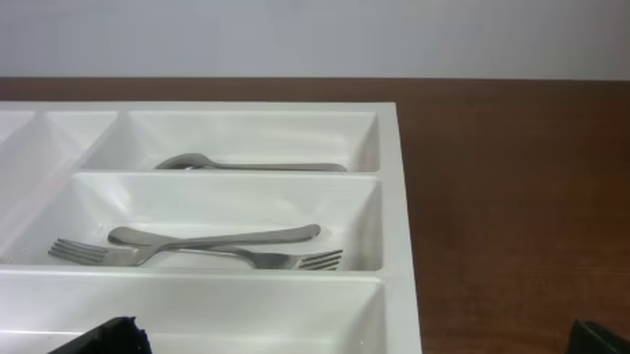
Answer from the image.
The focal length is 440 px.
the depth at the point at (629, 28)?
approximately 53.2 centimeters

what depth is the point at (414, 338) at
approximately 21.5 centimeters

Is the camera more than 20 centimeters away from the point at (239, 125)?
yes

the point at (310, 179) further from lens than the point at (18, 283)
yes

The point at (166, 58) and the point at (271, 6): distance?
approximately 16.8 centimeters

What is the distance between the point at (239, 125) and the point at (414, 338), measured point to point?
approximately 28.2 centimeters

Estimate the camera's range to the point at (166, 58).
approximately 62.6 centimeters

